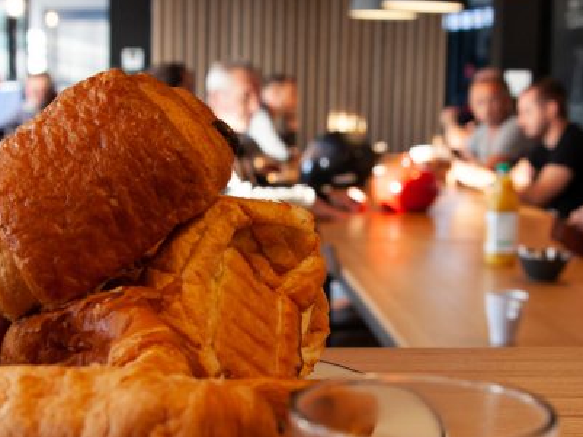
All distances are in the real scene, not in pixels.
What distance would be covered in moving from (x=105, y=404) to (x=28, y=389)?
0.05m

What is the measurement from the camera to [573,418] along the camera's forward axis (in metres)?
1.12

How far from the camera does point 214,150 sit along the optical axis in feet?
3.26

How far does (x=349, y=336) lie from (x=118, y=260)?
3.46 m

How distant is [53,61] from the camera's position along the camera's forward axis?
13.3m

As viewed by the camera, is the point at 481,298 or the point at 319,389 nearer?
the point at 319,389

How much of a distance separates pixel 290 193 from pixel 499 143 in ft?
12.1

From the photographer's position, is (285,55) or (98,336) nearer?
(98,336)

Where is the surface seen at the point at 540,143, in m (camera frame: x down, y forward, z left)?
(-0.45, 7.16, -1.47)

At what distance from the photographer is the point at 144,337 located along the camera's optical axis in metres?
0.81

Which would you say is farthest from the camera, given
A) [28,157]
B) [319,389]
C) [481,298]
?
[481,298]

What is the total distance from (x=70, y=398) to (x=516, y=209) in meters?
3.15

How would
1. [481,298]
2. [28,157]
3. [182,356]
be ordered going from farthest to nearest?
[481,298]
[28,157]
[182,356]

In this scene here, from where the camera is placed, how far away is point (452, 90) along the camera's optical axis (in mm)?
14323

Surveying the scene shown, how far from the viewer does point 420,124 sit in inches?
541

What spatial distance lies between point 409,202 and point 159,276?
4.27 m

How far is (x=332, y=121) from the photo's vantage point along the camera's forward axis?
10.9 m

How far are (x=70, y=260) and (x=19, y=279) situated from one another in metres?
0.04

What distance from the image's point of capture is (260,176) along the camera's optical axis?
5.34 metres

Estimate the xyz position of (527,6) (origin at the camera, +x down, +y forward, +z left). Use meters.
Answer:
(-2.20, 12.71, -2.46)

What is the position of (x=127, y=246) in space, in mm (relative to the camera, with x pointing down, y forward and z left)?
(22, 932, 125)

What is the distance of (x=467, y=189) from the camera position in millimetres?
6688

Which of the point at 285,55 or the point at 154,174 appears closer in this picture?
the point at 154,174
